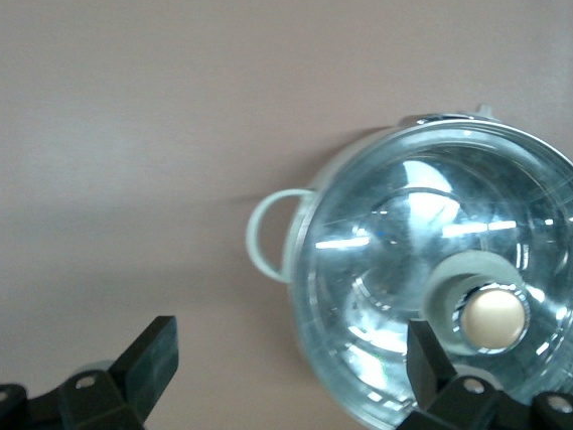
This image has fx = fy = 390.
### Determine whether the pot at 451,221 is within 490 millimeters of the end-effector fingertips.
Yes.

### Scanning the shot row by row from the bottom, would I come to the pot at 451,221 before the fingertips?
No.

